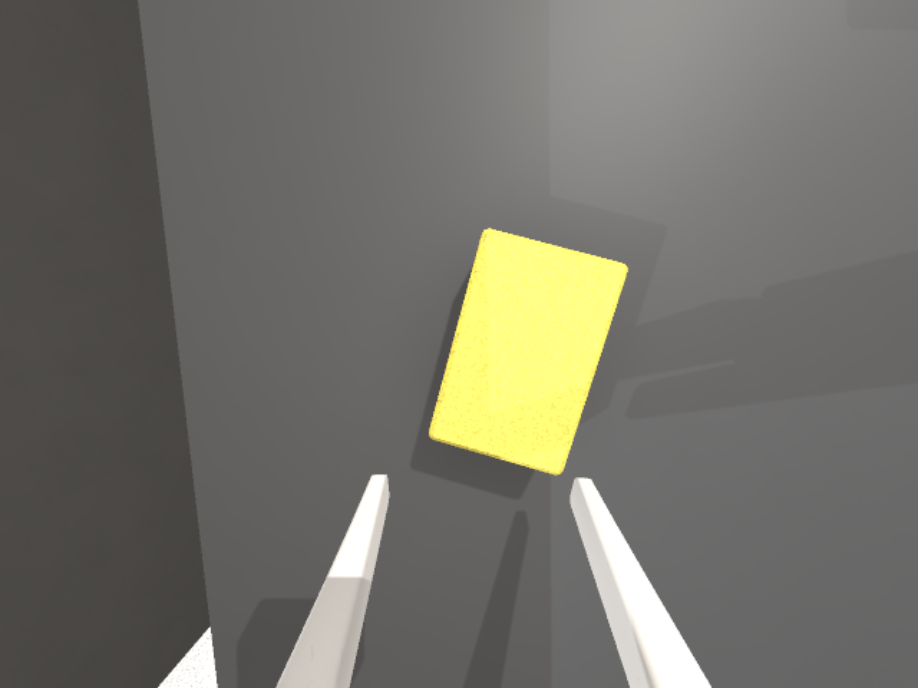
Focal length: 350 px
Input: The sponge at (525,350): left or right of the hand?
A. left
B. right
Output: B
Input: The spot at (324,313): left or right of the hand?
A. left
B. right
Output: A
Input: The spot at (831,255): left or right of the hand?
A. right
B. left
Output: A
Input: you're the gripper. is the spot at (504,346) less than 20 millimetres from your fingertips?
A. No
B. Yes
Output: A
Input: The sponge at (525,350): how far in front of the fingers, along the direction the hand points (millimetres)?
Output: 26 millimetres
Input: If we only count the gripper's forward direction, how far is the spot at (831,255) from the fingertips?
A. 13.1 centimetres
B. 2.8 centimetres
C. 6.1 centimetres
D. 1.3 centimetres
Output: C
